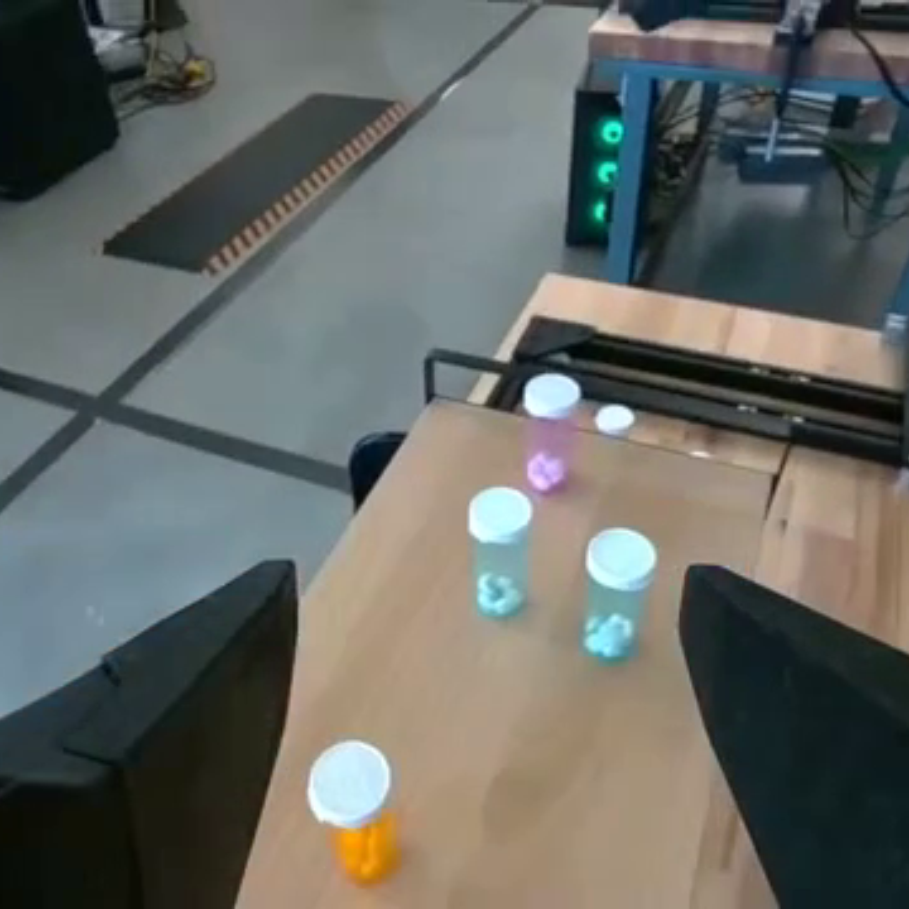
What would you say the width of the white cap at (352, 773) is in inches? No need to be exact. Answer: 1
Find the depth of the white cap at (352, 773). Use inches. No need to be exact. Answer: 10
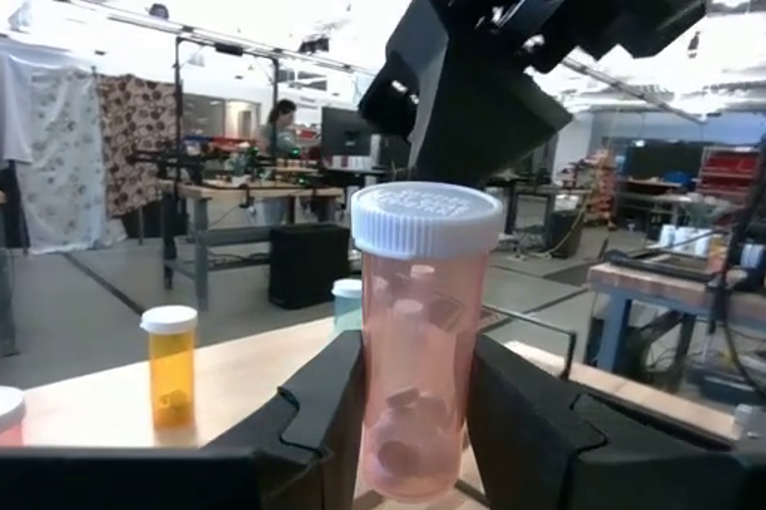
Find the depth of the small orange plastic medicine bottle at (170, 321). Use inches. No need to be exact. Answer: 10
